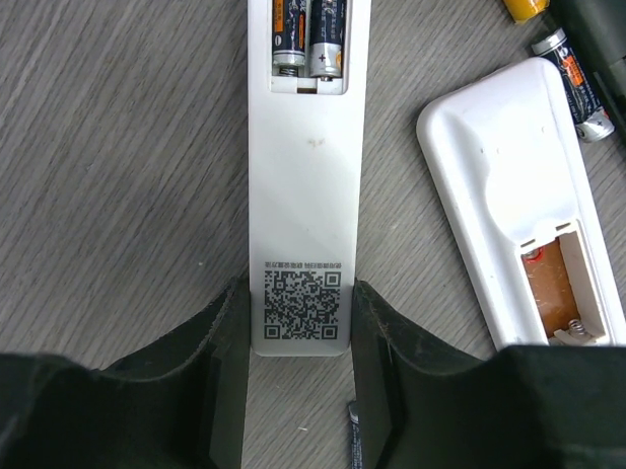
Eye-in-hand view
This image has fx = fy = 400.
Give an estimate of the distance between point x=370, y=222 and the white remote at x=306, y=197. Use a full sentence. Going straight from point x=370, y=222 to the white remote at x=306, y=197 covers 3.7 centimetres.
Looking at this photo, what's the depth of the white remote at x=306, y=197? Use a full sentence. The distance from the camera to the white remote at x=306, y=197 is 12.3 centimetres.
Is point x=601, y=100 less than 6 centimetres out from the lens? No.
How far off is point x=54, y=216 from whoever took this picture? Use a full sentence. From the lens, point x=54, y=216 is about 13.9 centimetres away.
